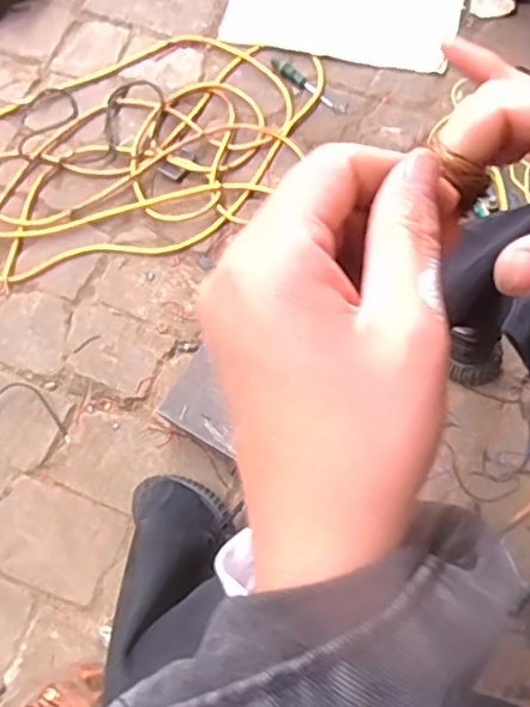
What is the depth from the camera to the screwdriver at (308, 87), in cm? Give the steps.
Opposite edges: (272, 57), (339, 113)
Actual size parallel to the image plane: about 13.3 cm
Apparent size = sqrt((339 - 272)^2 + (113 - 57)^2) = 87 px
Focal length: about 690 px
Distance from the camera = focal length * actual size / apparent size = 690 * 13.3 / 87 = 105.5 cm
